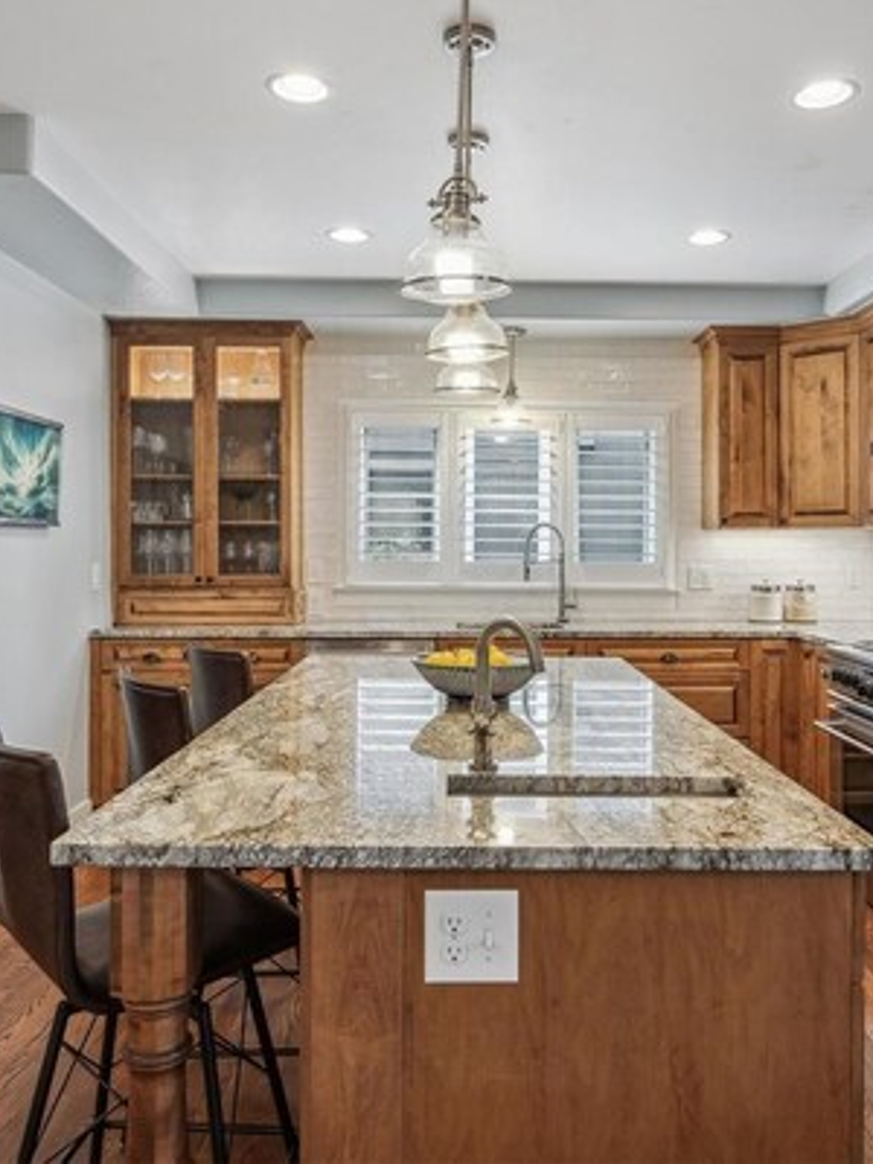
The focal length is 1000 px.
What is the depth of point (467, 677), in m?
2.242
